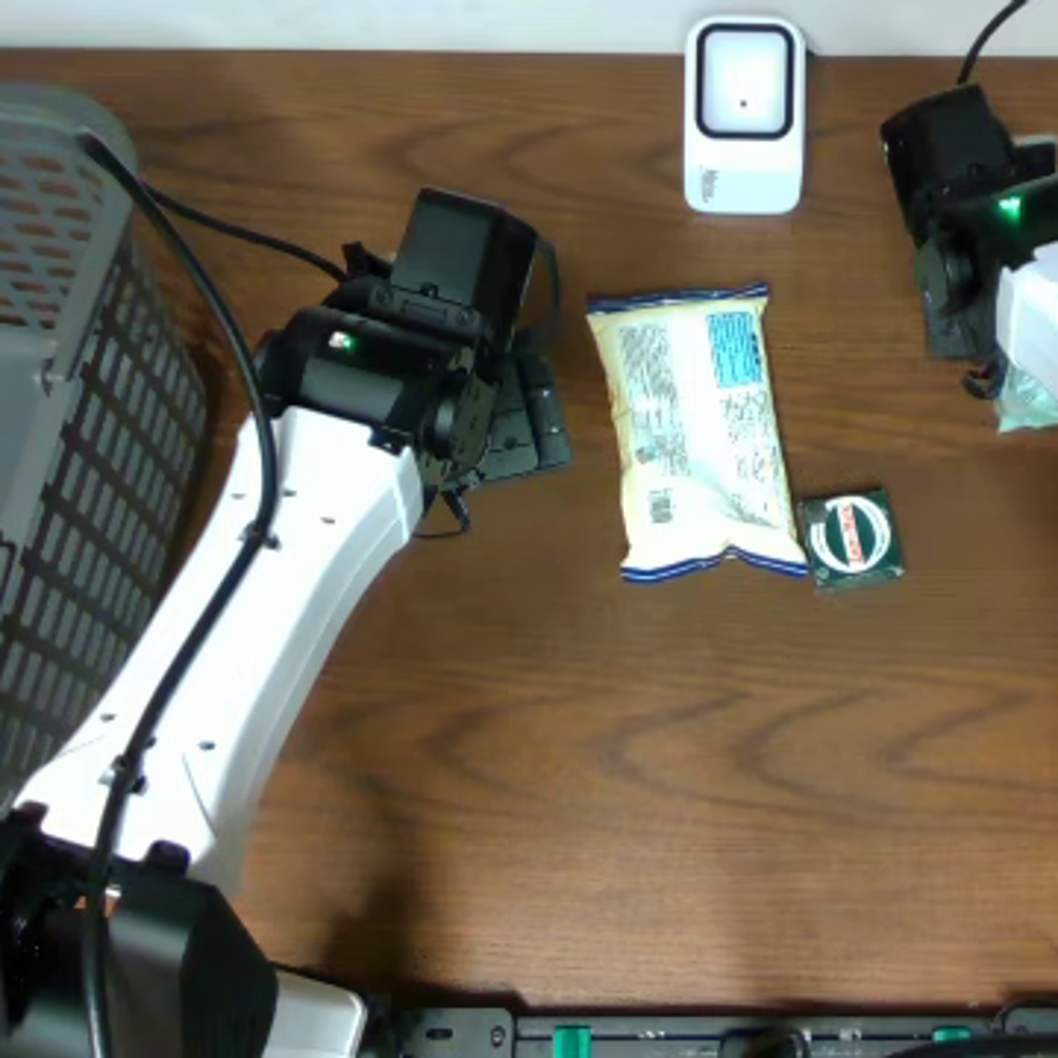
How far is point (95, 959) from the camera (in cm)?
45.1
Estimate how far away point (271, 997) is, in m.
0.484
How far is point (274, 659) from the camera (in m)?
0.461
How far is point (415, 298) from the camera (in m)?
0.587
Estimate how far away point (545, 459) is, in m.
0.736
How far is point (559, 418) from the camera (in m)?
0.737
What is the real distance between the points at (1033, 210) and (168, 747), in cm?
44.7
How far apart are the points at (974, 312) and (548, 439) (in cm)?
23.7
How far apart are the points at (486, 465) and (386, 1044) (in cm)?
30.8
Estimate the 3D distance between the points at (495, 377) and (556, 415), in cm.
4.3
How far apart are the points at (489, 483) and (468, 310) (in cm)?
14.6
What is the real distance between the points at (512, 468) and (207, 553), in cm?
25.2
